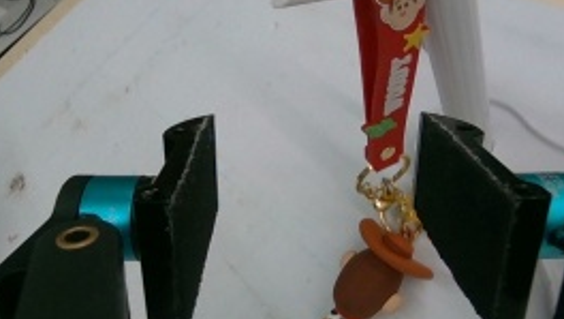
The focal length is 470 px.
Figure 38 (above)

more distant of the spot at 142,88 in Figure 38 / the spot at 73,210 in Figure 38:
The spot at 142,88 in Figure 38.
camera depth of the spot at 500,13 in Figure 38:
28.6 cm.
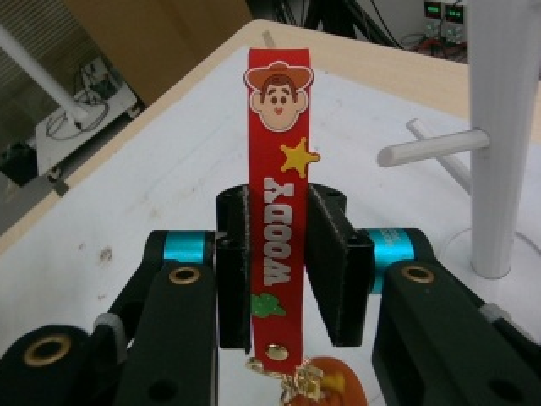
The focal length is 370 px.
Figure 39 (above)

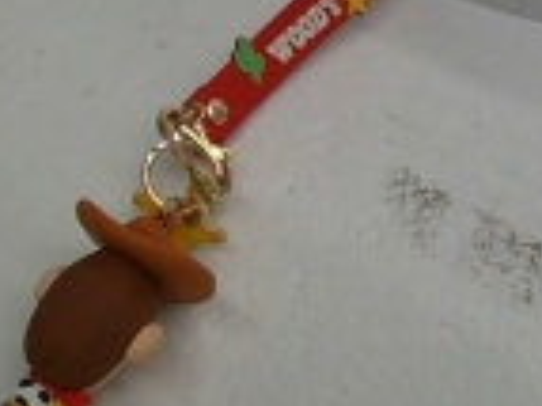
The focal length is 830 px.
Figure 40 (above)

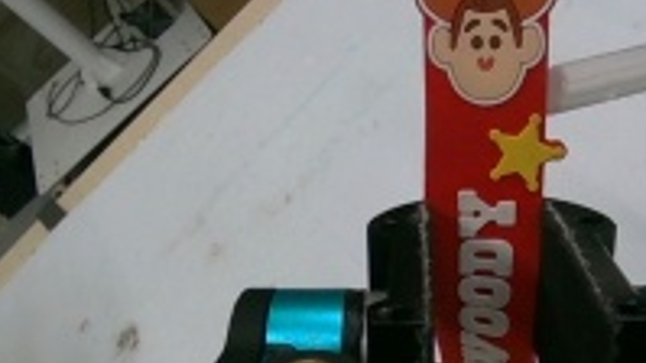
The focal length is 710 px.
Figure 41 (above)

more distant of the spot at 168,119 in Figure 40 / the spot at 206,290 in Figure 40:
The spot at 168,119 in Figure 40.
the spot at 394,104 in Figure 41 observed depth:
39.9 cm.
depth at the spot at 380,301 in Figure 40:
21.5 cm.
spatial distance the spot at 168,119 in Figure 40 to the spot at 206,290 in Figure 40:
5.9 cm.
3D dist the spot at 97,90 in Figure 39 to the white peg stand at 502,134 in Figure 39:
214.0 cm.
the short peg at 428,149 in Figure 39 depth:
13.2 cm.
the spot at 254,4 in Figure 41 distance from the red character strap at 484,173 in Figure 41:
55.7 cm.
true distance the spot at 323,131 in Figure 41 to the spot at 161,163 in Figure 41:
15.4 cm.
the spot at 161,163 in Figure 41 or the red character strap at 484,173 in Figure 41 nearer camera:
The red character strap at 484,173 in Figure 41.
